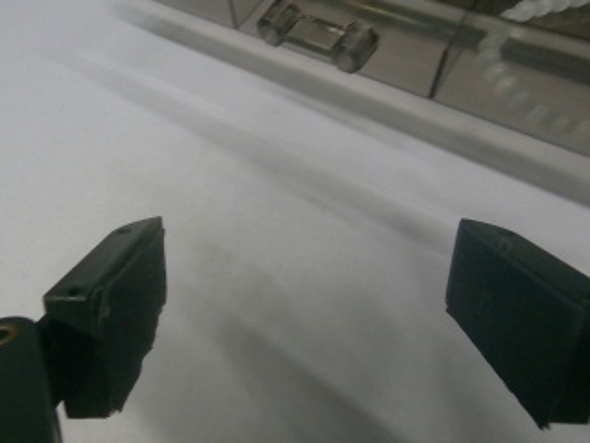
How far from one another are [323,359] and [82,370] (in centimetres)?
7.1

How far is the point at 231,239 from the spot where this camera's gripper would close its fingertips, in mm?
34

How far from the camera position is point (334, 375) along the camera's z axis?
0.115 metres

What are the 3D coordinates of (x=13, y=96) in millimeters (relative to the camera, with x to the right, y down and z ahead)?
(-131, -58, 176)

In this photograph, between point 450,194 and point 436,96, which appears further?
point 450,194

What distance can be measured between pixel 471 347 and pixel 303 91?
0.114 metres

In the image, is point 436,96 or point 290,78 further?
point 290,78

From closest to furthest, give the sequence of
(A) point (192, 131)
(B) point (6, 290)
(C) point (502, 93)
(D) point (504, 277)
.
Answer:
(D) point (504, 277) < (C) point (502, 93) < (B) point (6, 290) < (A) point (192, 131)

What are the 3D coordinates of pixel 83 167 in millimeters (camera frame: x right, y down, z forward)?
(-85, -22, 155)

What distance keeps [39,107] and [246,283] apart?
129mm

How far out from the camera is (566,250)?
0.131m

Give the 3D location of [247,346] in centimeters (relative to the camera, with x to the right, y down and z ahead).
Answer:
(-1.4, 3.7, 12.0)

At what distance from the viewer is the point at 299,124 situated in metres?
0.161

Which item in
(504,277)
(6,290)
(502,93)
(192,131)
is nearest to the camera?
(504,277)

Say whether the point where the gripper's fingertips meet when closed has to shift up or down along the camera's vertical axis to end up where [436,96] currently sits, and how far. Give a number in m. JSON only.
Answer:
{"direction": "up", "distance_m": 0.043}

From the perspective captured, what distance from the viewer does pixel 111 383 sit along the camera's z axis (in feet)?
0.214

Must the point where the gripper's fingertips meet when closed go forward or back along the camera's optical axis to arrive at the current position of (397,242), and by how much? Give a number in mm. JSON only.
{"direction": "forward", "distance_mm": 22}

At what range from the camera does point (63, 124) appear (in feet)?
0.547

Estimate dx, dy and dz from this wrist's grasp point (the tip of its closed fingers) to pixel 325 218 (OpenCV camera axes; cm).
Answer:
(0.9, -0.7, 2.7)

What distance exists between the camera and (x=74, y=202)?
147 mm

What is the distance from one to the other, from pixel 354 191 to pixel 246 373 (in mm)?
72

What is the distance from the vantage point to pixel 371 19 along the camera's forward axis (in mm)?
108

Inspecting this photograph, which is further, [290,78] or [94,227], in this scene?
[290,78]

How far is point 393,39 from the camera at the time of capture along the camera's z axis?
0.362ft

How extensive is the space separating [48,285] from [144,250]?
0.249 feet

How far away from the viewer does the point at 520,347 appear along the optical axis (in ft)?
0.242
